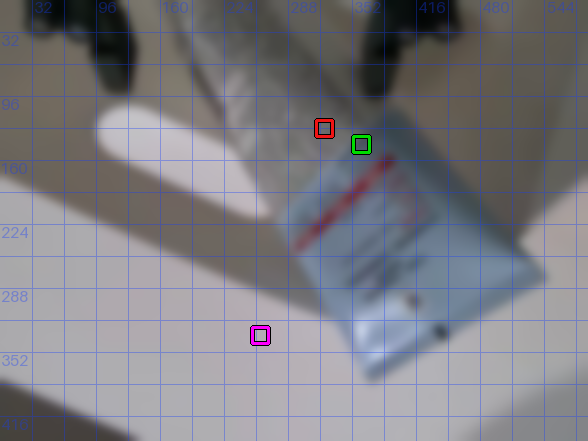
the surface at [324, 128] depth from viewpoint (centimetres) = 16.6
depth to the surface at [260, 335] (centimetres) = 47.3
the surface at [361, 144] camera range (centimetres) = 16.2
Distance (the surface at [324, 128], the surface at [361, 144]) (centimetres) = 1.3
